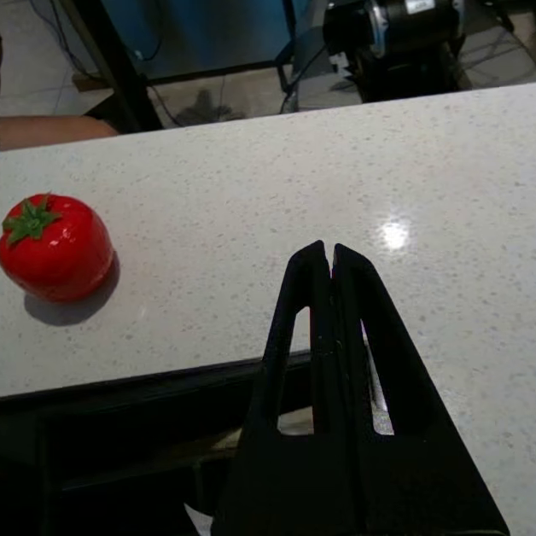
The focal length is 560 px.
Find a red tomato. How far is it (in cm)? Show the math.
Pixel: (55, 252)
Edge pixels: (3, 221), (107, 273)
Apparent size = √((107 − 3)² + (273 − 221)²) = 116 px
Physical size ≈ 7.8 cm
Distance = focal length × physical size ÷ apparent size = 560 × 7.8 ÷ 116 = 37.7 cm
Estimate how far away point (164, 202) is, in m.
0.453
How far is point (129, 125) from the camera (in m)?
1.491
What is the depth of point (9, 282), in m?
0.444
